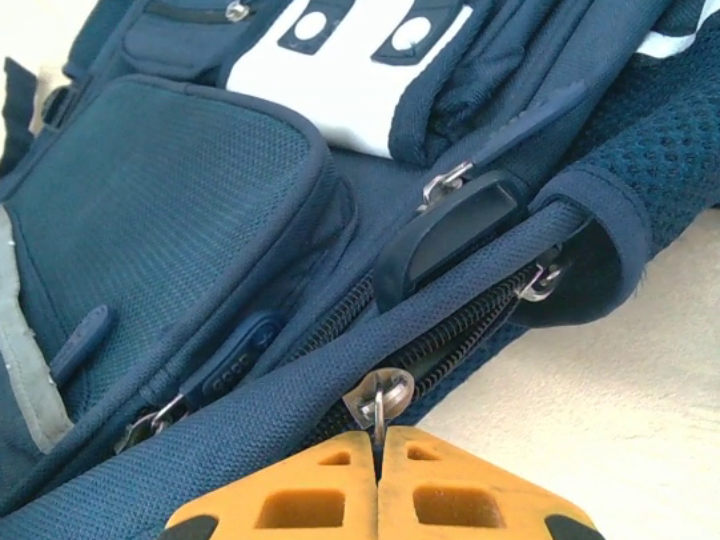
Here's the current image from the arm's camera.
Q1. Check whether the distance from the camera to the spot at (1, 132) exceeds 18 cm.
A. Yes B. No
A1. A

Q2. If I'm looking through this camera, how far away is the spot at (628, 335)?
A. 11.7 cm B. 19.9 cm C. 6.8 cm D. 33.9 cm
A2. B

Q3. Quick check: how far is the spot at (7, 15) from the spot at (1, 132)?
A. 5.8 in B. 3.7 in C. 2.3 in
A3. A

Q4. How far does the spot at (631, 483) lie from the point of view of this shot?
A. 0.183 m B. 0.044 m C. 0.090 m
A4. A

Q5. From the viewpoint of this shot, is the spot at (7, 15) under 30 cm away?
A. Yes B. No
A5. B

